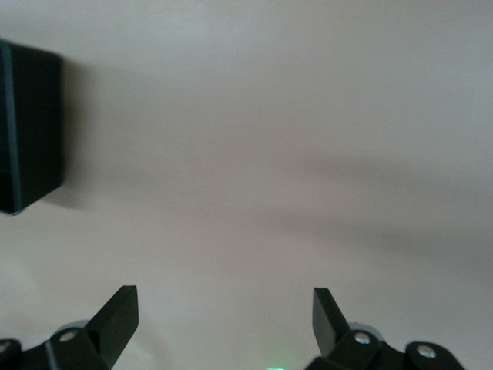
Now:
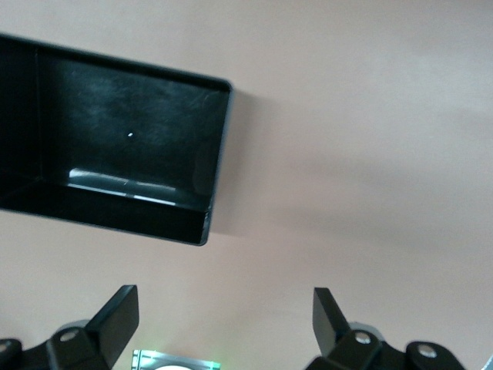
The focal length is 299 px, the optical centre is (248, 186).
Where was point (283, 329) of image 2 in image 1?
hidden
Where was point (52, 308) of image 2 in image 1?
[190, 318]
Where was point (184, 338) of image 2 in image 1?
hidden
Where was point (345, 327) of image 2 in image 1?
on the gripper
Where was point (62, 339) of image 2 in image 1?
on the gripper
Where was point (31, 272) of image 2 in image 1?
[174, 279]
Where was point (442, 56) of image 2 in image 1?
out of view
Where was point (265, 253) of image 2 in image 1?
[442, 267]
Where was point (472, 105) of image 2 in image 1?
out of view
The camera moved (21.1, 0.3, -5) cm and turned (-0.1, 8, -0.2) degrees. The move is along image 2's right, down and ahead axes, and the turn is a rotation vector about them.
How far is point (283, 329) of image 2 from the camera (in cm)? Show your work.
In image 1: hidden, so can't triangulate
Depth ≈ 62.0 cm
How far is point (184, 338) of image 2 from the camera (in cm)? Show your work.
In image 1: hidden, so can't triangulate
Depth ≈ 62.9 cm
